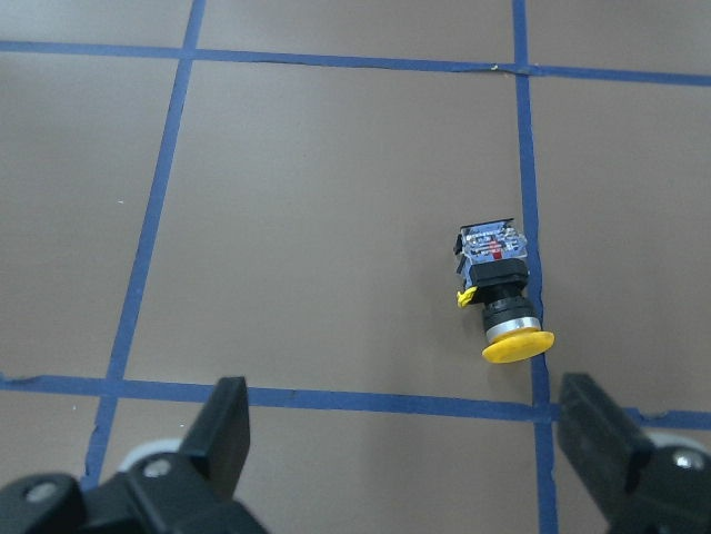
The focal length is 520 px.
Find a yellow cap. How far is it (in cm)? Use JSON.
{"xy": [522, 344], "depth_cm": 26.9}
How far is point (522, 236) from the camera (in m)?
0.328
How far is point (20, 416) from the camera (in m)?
0.284
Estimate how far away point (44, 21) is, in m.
0.385
